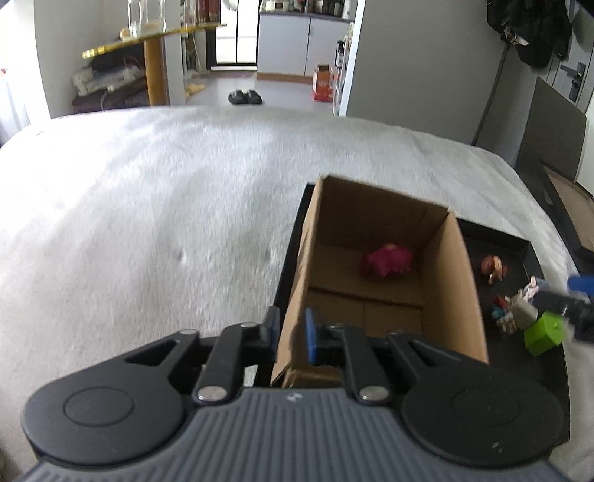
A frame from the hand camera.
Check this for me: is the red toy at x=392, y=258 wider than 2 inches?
no
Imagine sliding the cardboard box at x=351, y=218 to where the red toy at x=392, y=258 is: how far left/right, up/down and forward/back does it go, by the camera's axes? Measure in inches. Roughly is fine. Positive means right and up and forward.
+2, -2, +0
